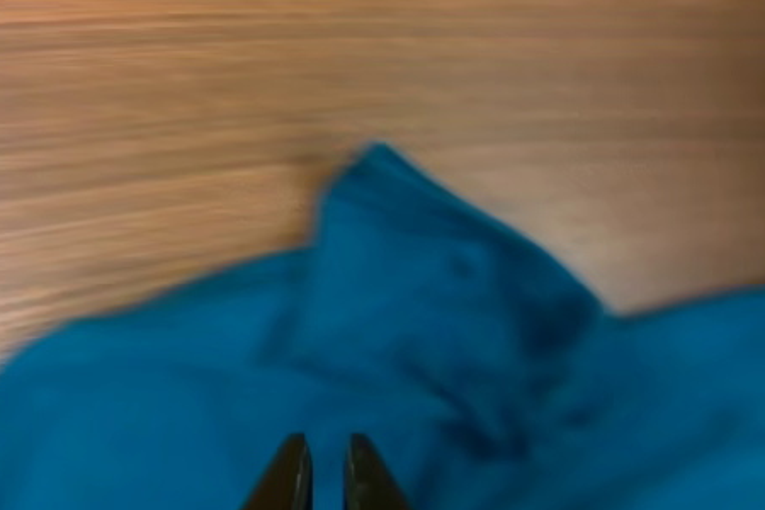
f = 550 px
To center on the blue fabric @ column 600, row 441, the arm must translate right.
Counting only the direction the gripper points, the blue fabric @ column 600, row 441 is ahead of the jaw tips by 15.2 cm.
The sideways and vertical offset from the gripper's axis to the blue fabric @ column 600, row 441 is 14.4 cm to the right and 14.2 cm down.
